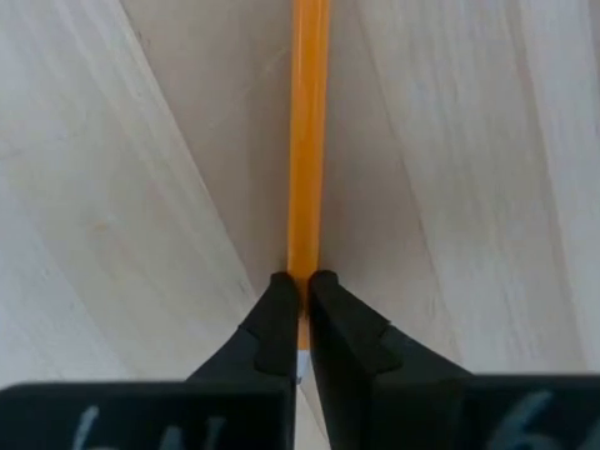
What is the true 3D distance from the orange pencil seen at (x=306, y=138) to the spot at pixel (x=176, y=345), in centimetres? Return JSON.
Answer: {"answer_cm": 7.1}
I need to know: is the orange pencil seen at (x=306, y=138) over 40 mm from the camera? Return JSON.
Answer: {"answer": true}
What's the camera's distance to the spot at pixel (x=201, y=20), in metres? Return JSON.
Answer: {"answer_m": 0.087}
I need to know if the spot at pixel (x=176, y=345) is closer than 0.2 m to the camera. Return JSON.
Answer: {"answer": true}
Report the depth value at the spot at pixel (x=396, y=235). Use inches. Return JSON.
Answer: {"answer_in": 4.2}
